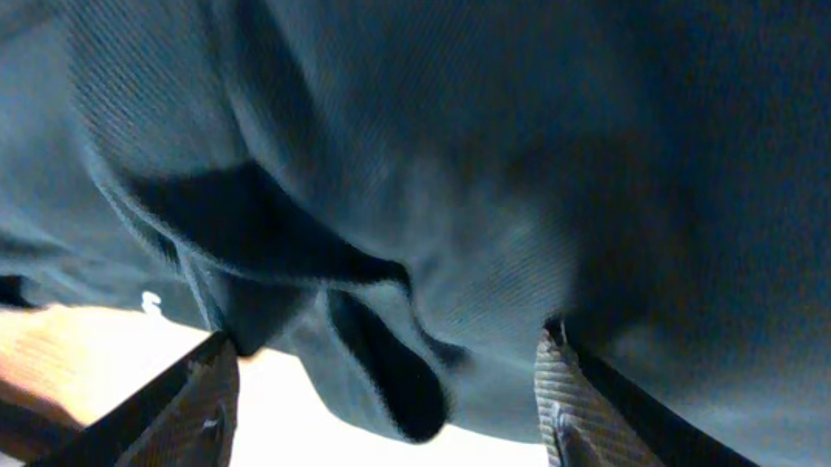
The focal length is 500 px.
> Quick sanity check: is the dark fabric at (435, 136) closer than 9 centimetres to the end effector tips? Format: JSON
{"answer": true}
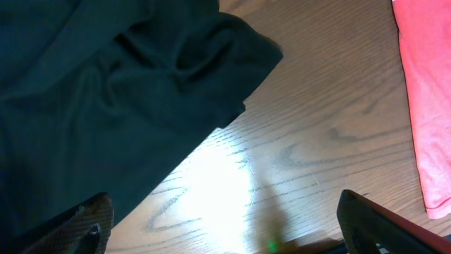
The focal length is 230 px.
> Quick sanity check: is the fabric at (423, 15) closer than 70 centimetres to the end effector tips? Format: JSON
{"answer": true}
